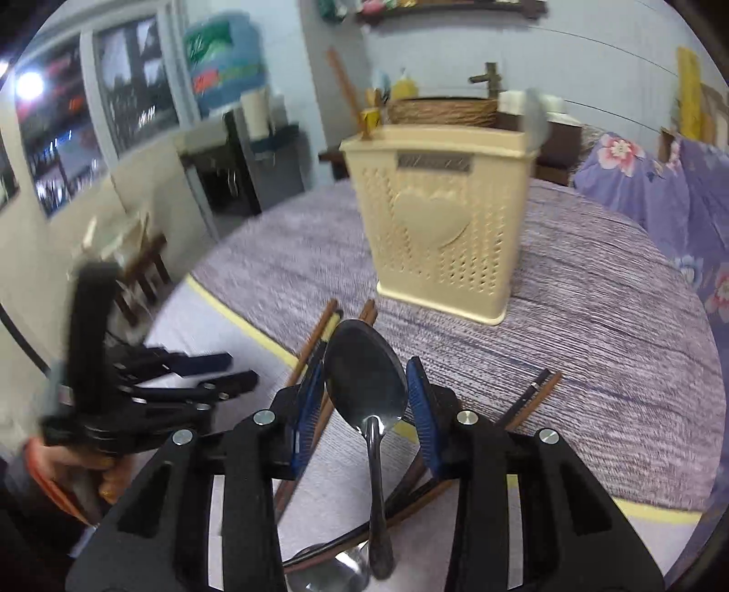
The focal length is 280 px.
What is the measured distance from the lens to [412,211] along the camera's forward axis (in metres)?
0.197

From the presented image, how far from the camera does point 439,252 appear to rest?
213 mm

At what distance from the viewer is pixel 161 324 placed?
1.028 feet

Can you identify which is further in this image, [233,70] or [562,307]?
[233,70]

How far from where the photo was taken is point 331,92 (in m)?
0.826

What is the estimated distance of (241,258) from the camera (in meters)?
0.393

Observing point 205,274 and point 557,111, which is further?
point 557,111

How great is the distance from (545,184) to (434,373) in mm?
465

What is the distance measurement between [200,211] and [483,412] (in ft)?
4.002

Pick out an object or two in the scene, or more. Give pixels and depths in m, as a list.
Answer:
- metal spoon [364, 382]: 0.110 m

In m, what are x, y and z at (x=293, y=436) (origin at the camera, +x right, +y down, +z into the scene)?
(-0.021, 0.041, 0.072)

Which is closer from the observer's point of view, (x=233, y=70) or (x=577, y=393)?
(x=577, y=393)

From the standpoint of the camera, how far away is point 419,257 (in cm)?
22.9

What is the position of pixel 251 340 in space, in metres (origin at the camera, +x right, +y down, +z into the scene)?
(-0.116, 0.047, 0.267)

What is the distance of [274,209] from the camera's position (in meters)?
0.511

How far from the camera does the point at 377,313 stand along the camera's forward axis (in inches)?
10.47

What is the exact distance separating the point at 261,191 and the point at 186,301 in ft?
2.241

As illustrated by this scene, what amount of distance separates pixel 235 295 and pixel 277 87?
3.033 ft
